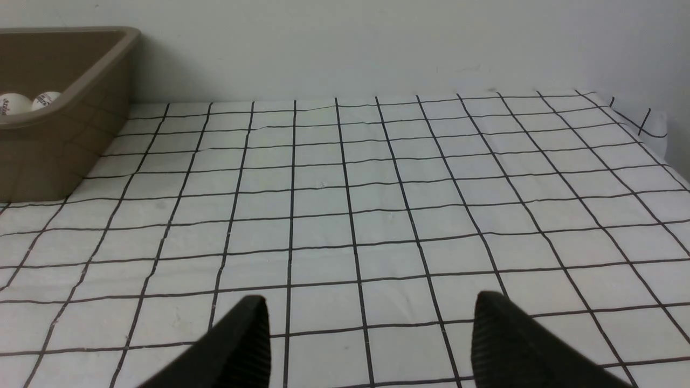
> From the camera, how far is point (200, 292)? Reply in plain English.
338 mm from the camera.
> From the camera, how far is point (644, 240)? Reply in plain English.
379 mm from the camera.
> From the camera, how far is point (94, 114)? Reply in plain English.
448 mm from the camera.
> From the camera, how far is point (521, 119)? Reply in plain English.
544 mm from the camera.
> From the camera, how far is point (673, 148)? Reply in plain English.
650 mm from the camera.
